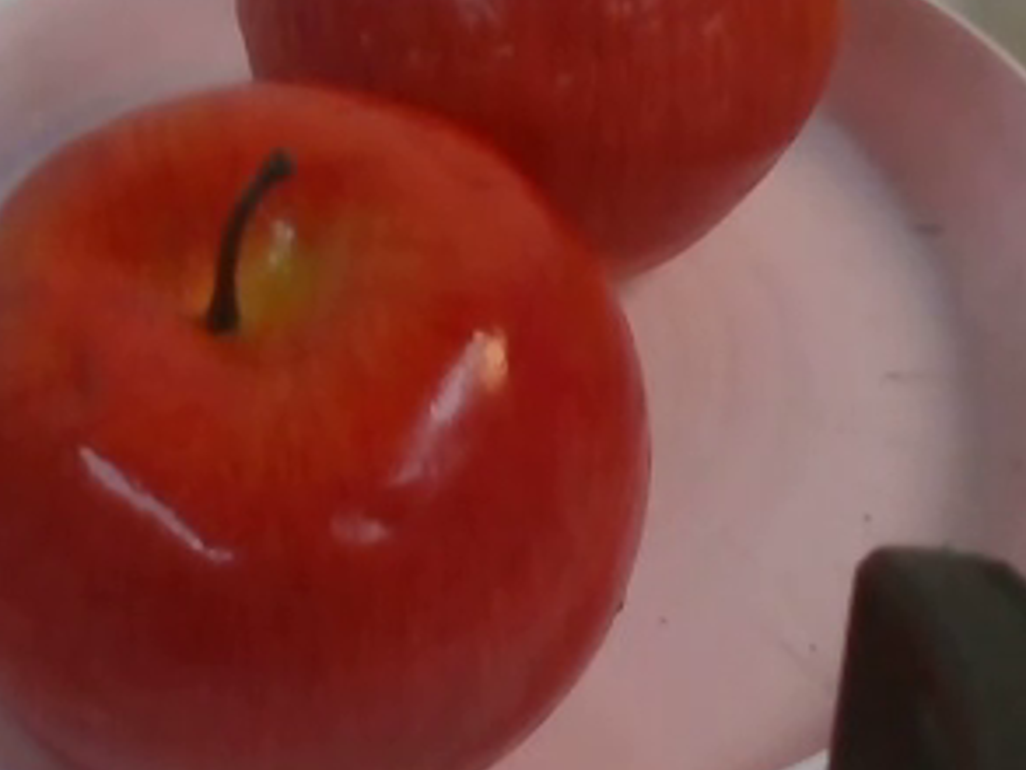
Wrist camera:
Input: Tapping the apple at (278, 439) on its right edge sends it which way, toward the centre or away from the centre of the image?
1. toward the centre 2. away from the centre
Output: 2
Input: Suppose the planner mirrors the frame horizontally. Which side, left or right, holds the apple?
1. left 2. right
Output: 2
